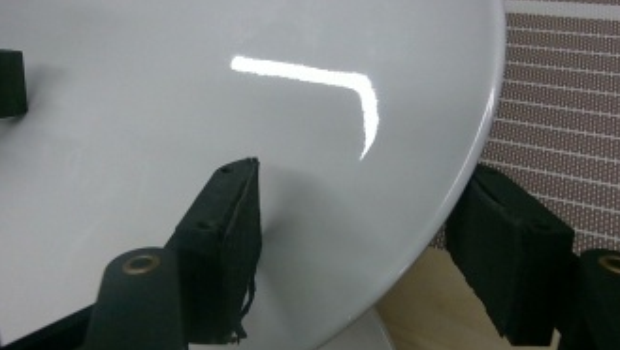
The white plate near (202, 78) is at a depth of 13 cm.
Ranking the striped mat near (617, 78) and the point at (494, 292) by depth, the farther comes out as the striped mat near (617, 78).
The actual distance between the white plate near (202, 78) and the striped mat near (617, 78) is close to 21 cm.
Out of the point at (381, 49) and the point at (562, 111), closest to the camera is the point at (381, 49).
